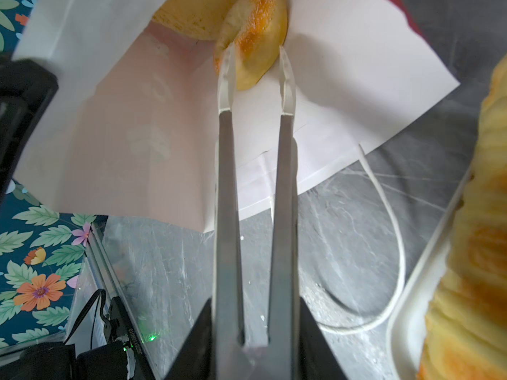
<question>What movement along the gripper's own three axes takes its tips to the croissant located at [505, 312]?
Options: 10.1 cm left; 0.3 cm down; 0.0 cm back | 10.1 cm right; 0.3 cm down; 0.0 cm back</question>
<answer>10.1 cm right; 0.3 cm down; 0.0 cm back</answer>
